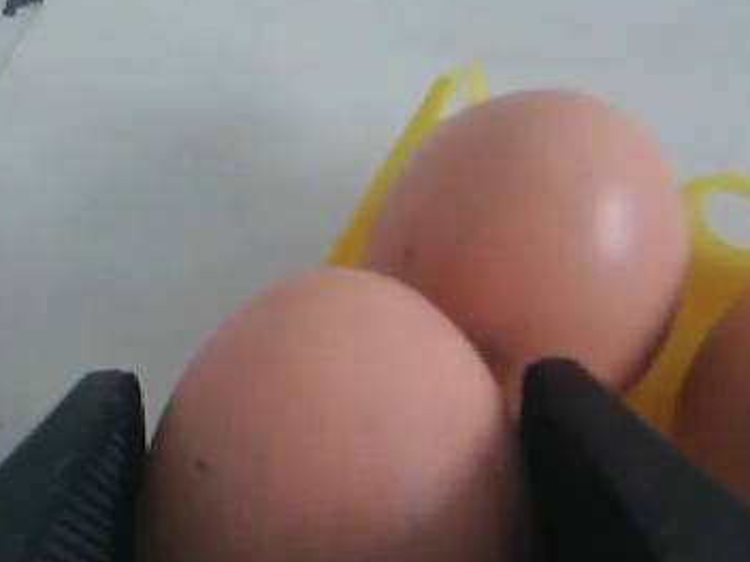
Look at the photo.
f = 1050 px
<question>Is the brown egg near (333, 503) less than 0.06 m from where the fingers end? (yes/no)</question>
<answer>Yes</answer>
